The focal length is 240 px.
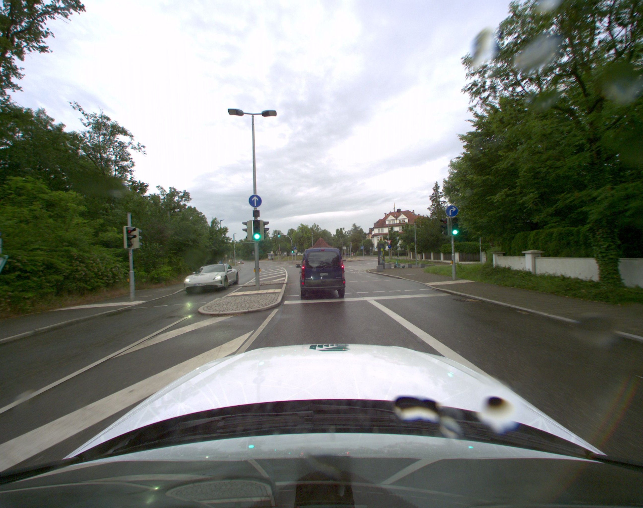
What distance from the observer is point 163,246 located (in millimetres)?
18636

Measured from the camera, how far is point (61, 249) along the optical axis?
1030 cm

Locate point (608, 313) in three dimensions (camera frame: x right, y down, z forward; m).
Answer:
(6.08, 1.30, 5.18)

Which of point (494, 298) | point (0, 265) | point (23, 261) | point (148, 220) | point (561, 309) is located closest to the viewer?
point (561, 309)

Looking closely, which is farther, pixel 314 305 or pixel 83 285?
pixel 83 285

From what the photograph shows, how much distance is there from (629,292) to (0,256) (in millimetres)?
18820

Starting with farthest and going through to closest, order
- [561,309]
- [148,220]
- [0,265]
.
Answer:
[148,220], [0,265], [561,309]

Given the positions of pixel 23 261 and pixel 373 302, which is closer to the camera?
pixel 373 302

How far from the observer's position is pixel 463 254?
108ft

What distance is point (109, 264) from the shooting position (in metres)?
13.0

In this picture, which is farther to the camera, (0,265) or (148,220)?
(148,220)

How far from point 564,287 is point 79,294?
63.6ft

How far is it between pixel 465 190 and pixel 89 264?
19.0m

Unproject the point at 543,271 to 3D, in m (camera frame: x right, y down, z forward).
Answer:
(8.30, 0.71, 9.18)

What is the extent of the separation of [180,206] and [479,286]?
202 feet

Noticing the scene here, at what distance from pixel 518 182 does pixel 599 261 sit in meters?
4.79

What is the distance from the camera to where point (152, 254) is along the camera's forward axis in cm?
1648

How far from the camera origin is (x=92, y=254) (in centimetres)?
1189

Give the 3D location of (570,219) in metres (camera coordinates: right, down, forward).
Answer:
(10.01, -1.32, 9.87)

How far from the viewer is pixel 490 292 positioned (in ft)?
27.1

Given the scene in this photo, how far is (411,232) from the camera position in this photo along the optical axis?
120ft

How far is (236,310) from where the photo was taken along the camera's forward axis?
6711 mm

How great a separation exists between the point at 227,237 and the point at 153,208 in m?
17.2
